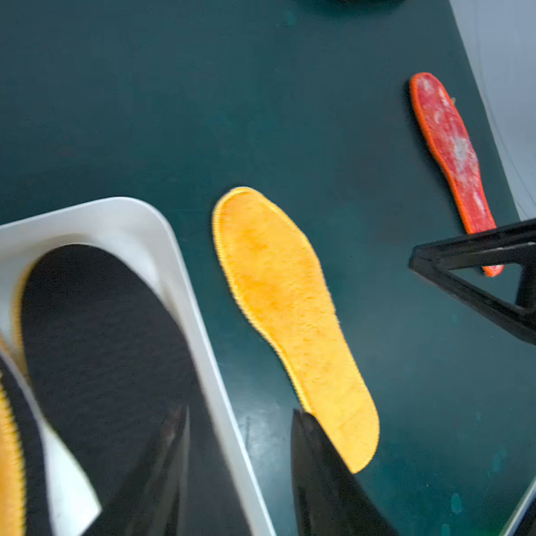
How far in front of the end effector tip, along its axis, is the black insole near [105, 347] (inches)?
~2.5 in.
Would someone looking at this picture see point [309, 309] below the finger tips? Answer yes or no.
No.
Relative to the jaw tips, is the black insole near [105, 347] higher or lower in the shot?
Higher.
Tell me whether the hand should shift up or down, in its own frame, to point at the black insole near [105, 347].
Down.
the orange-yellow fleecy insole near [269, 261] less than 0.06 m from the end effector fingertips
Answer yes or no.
No.
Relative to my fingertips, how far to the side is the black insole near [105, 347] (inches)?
Left: 2.9 in.
